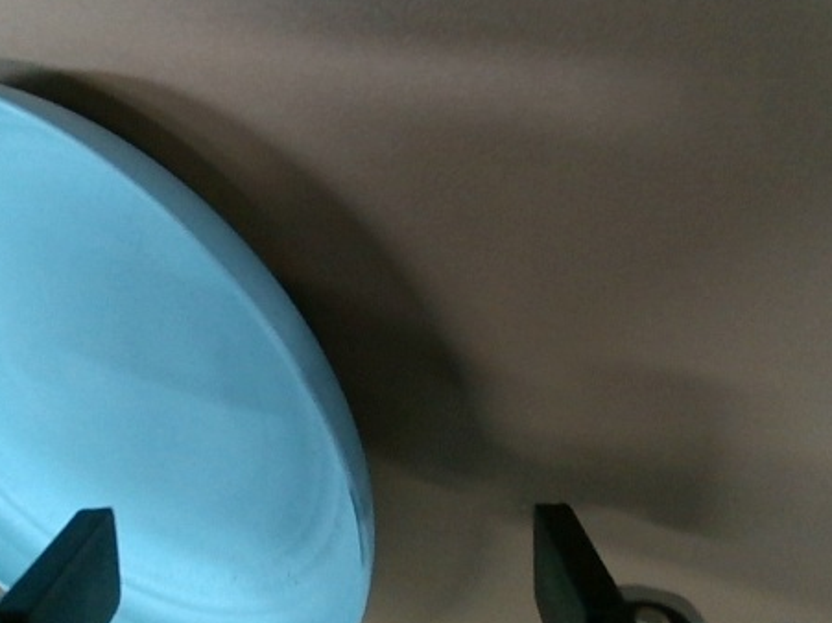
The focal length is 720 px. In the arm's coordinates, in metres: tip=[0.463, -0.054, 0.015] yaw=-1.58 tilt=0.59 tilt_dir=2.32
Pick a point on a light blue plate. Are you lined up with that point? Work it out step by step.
Light blue plate: pixel (41, 330)
Going straight down, the gripper lands at: (371, 449)
Error right in the picture ≈ -0.106 m
Error up in the picture ≈ 0.010 m
Picture right, in the arm's axes = (cos(yaw), sin(yaw)) = (cos(-1.58), sin(-1.58)) = (-0.009, -1.000)
Picture up, in the arm's axes = (-sin(yaw), cos(yaw)) = (1.000, -0.009)
Move = error right × picture right + error up × picture up = -0.106 × (-0.009, -1.000) + 0.010 × (1.000, -0.009) = (0.011, 0.106) m
Goal = tip + move = (0.463, -0.054) + (0.011, 0.106) = (0.474, 0.052) m
Distance to move = √(0.011² + 0.106²) = 0.107 m
Lined up (within 0.02 m)? 0.107 ≥ 0.02, so no
